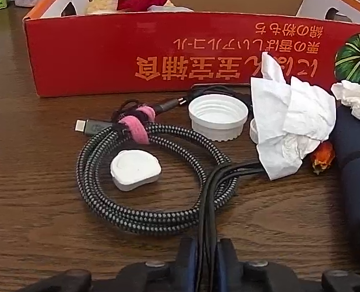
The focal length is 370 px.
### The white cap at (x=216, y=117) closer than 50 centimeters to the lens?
yes

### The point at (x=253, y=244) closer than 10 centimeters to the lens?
no

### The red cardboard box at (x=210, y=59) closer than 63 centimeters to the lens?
yes

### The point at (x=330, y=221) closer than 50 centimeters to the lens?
yes

